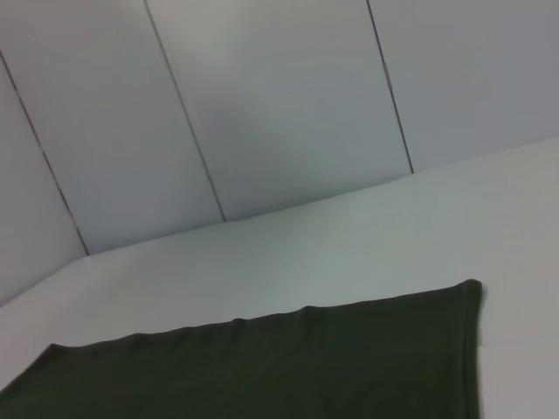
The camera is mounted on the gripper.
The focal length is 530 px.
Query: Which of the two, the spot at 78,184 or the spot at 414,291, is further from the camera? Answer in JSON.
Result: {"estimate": "spot at 78,184"}
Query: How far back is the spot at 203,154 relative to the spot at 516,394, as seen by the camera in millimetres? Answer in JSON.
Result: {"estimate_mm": 730}
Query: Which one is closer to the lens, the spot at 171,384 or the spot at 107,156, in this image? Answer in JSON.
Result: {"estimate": "spot at 171,384"}
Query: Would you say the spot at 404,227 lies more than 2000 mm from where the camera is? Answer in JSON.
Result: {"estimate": false}
